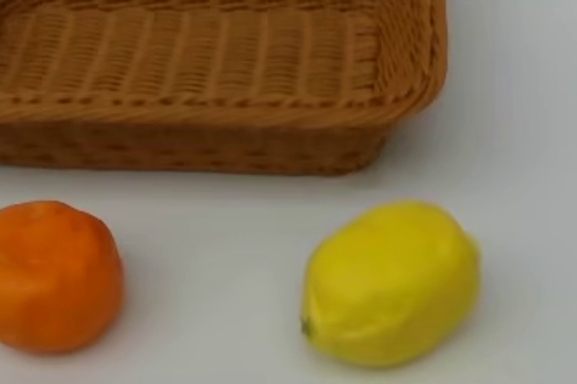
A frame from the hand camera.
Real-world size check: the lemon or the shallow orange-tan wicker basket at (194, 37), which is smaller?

lemon

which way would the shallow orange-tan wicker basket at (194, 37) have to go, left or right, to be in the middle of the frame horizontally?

right

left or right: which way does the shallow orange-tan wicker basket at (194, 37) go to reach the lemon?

right

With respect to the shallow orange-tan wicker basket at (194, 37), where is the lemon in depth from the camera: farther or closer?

closer

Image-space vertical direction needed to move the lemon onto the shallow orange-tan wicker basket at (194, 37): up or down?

up

